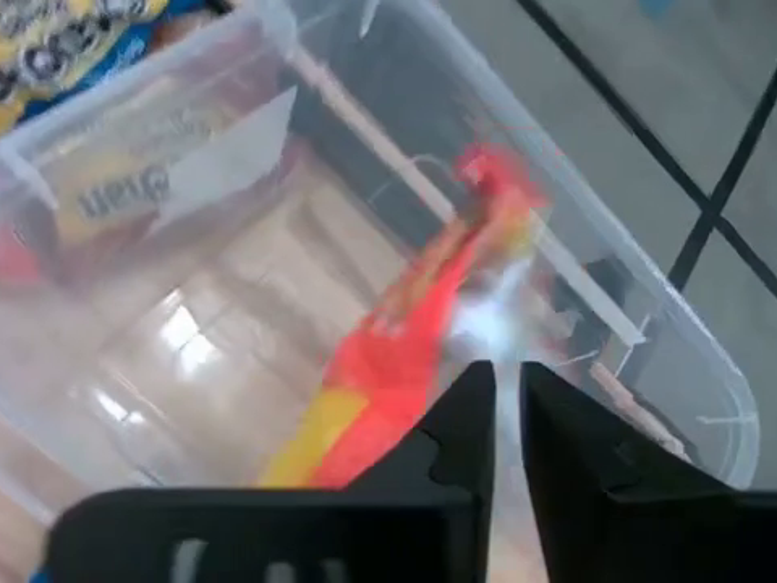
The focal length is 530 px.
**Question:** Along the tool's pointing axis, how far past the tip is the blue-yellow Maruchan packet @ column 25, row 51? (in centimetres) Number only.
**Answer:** 12.6

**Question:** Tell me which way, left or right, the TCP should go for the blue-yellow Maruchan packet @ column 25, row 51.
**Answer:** left

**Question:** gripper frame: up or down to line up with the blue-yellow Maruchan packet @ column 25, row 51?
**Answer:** up

